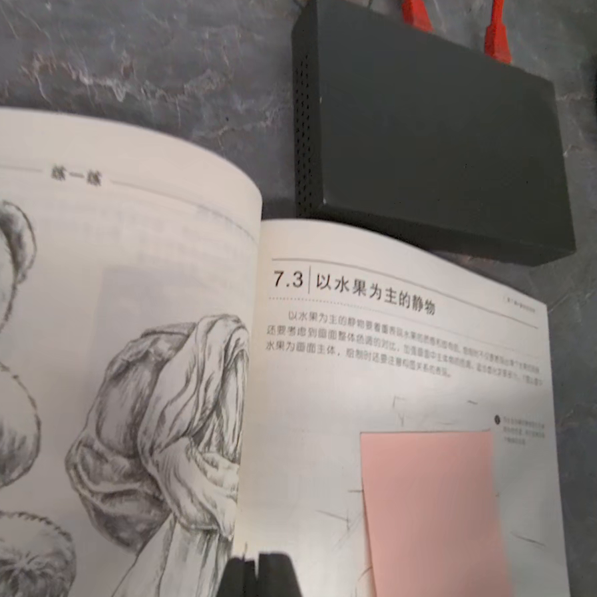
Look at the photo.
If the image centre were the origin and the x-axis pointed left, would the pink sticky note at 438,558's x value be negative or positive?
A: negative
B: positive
A
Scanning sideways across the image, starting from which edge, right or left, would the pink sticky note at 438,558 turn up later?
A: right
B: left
B
